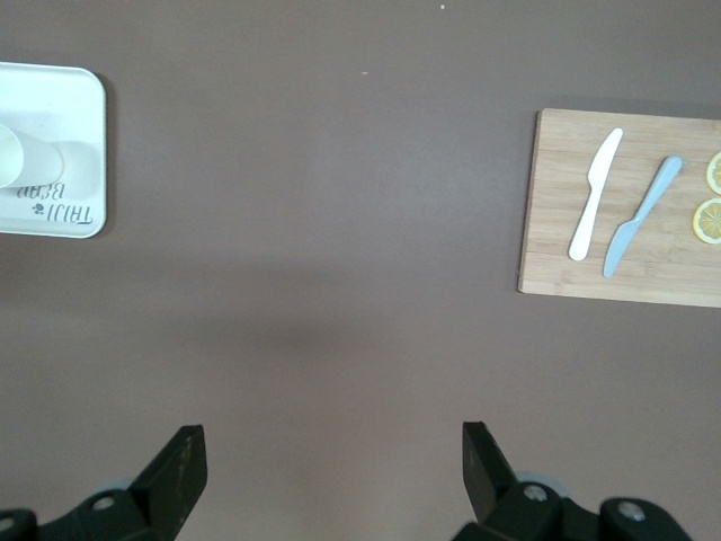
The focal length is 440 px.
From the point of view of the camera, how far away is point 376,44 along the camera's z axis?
555 mm

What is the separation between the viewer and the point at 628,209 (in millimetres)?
561

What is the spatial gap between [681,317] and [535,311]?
199 millimetres

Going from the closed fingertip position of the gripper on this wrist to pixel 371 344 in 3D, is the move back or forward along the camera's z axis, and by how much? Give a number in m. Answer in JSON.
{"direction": "forward", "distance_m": 0.441}

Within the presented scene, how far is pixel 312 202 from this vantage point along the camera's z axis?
58.2cm

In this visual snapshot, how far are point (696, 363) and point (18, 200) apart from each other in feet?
3.145

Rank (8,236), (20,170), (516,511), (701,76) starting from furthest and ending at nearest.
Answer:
(8,236)
(701,76)
(20,170)
(516,511)

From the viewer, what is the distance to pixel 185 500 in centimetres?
13.1

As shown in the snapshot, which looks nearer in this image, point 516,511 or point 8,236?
point 516,511

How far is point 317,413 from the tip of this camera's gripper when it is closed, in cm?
48.1

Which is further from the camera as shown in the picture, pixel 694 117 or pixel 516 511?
pixel 694 117

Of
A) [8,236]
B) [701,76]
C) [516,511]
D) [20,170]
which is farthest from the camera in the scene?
[8,236]

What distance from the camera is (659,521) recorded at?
0.302 feet

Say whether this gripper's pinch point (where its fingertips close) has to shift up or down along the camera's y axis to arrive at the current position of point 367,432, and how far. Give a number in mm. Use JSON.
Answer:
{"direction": "down", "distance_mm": 169}

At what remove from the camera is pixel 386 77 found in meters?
0.560

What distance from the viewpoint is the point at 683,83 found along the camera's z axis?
1.809ft

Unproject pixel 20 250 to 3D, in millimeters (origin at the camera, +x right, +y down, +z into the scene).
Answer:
(-476, -30, 600)

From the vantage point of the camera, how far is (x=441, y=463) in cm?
62.6

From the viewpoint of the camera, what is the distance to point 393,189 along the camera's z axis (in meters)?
0.578

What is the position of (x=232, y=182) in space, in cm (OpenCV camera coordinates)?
(-17.5, -12.1, 58.1)

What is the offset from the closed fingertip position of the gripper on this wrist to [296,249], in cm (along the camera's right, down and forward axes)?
(-7.9, -9.0, 42.7)

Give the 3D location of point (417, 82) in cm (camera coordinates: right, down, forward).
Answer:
(7.0, -24.4, 55.9)

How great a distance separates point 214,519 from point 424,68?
0.704 m

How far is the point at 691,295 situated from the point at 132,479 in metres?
0.829

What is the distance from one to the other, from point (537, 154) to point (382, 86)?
218 mm

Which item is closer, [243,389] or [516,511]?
[516,511]

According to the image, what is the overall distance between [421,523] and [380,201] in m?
0.473
